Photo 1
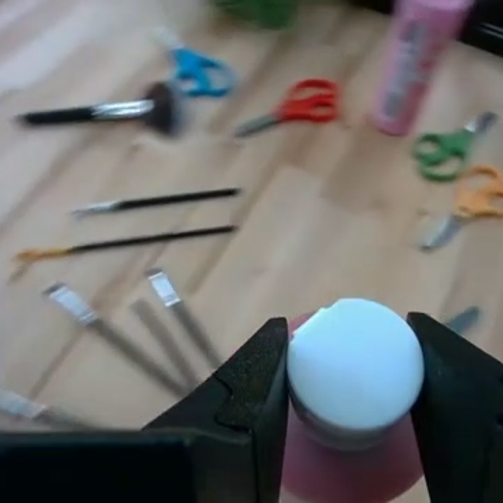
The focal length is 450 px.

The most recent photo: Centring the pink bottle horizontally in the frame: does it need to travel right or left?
left
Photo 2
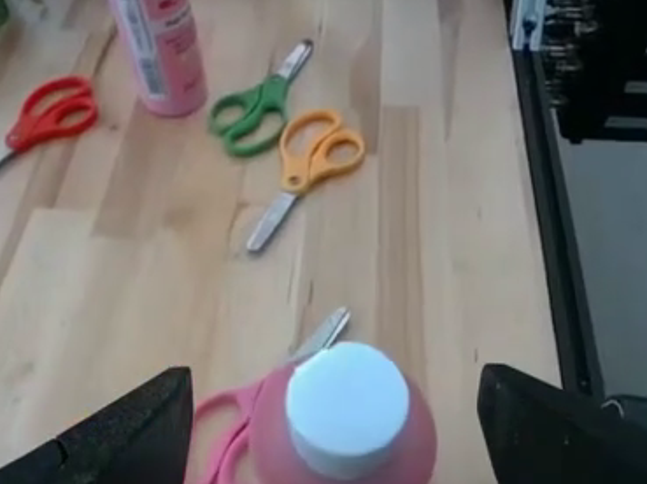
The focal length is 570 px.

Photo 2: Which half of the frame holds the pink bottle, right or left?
left
